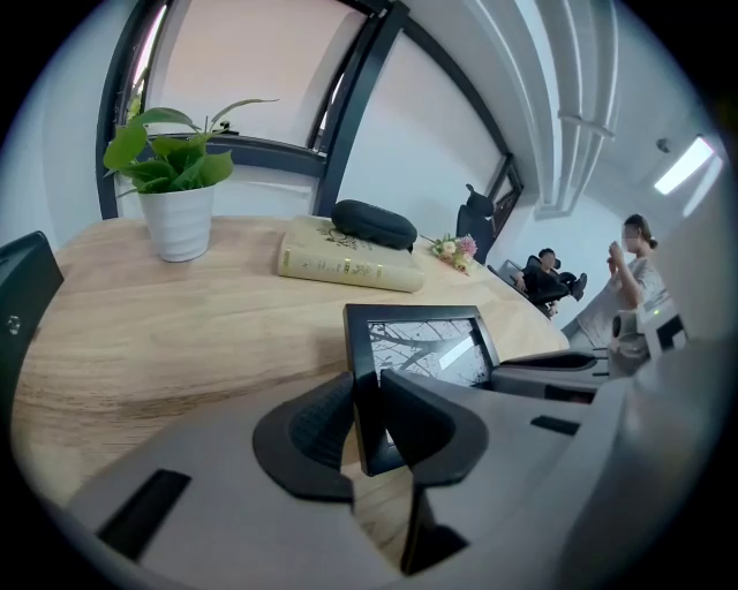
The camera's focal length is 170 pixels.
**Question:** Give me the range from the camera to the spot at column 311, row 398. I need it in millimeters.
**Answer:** It's roughly 74 mm from the lens.

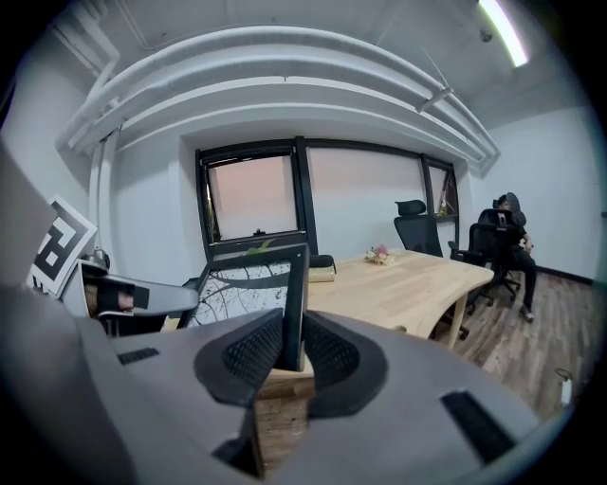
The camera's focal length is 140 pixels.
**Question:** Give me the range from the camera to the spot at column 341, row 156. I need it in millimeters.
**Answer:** It's roughly 1287 mm from the lens.

